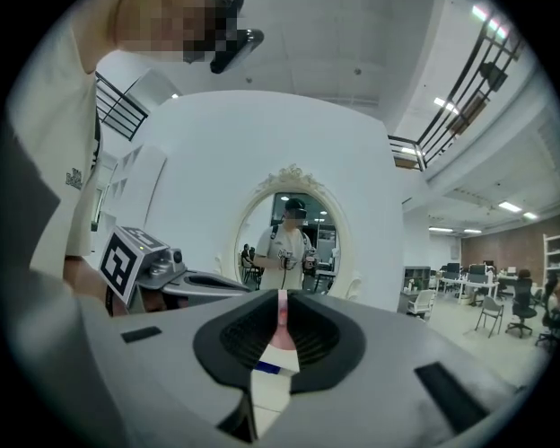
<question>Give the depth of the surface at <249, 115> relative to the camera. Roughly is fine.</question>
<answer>79 centimetres</answer>
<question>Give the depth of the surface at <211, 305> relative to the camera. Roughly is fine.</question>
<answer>7 centimetres</answer>
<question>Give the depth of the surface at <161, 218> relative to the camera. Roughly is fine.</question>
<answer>82 centimetres</answer>
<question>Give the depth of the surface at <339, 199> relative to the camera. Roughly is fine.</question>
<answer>51 centimetres</answer>
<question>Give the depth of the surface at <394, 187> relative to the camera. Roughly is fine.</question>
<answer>50 centimetres</answer>
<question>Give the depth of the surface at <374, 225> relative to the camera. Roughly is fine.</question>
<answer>48 centimetres</answer>
